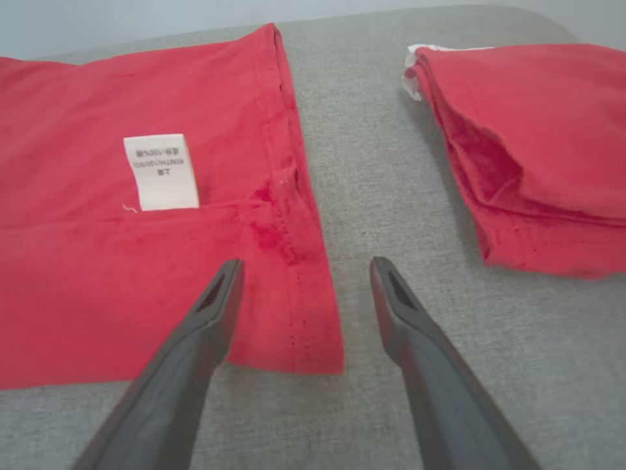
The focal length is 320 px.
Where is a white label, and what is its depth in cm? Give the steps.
Location: (156, 152)
Edge pixels: (136, 178), (192, 165)
Size in the image = √((192 − 136)² + (178 − 165)²) = 57 px
Actual size ≈ 2.6 cm
Distance from the camera = focal length × actual size / size in the image = 320 × 2.6 / 57 = 14.6 cm
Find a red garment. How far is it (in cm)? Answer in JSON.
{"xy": [55, 279], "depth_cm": 14.0}
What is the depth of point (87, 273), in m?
0.14
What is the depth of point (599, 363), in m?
0.12
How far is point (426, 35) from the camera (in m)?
0.26
